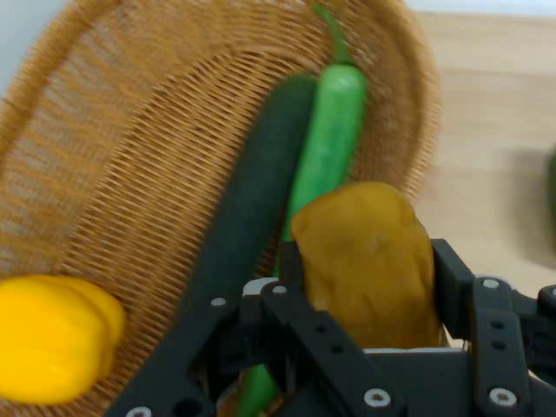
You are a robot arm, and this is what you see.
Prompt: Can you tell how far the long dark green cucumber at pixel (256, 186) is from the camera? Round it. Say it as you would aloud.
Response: Twelve inches.

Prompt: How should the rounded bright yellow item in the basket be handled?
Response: It should be grasped gently around its sides to avoid bruising it.

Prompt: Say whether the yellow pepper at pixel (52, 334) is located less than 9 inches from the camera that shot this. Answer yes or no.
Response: No.

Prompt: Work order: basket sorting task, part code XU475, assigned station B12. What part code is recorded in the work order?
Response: The recorded part code is XU475.

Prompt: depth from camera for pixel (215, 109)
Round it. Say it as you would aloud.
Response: Fifteen inches.

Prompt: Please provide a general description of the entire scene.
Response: A black gripper holds a dull yellow, lumpy item above a woven basket. The basket contains a long dark green item resembling a cucumber, a slender bright green item with a stem, and a rounded bright yellow item. A pale wooden surface is visible beside the basket.

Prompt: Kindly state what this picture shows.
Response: The picture shows a black gripper holding a dull yellow item over a wicker basket that contains produce.

